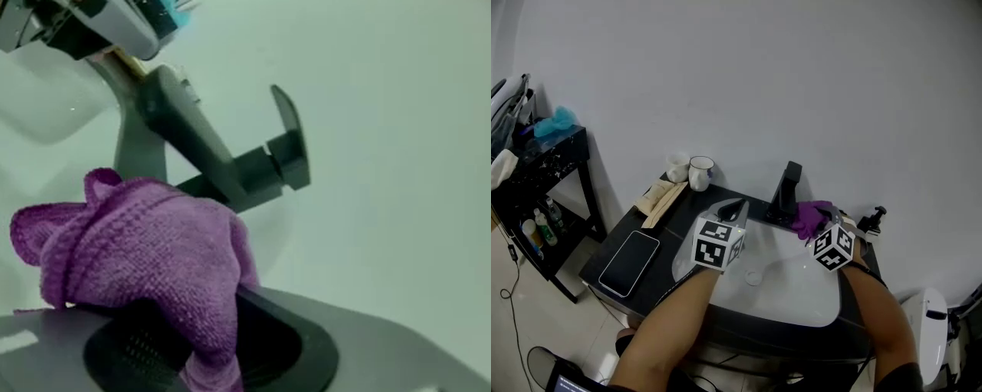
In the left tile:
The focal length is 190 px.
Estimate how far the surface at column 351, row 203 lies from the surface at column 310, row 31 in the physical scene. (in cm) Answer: 40.8
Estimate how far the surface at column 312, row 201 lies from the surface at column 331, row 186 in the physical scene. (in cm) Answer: 2.7
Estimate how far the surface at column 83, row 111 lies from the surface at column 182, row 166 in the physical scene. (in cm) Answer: 17.0
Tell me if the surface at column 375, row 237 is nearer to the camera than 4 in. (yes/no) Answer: No
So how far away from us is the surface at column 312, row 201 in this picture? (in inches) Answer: 8.2
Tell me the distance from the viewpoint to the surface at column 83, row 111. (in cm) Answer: 19.3
